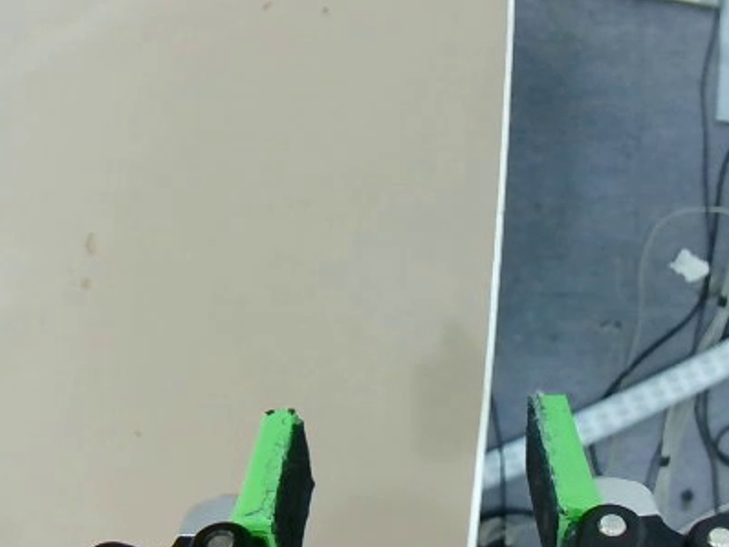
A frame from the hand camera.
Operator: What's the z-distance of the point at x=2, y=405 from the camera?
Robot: 36.8 centimetres.
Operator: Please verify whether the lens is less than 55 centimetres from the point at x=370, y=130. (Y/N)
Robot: Y.
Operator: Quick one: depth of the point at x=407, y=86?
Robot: 32.5 centimetres.
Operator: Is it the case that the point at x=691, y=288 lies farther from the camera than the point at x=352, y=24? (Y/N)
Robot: Y.
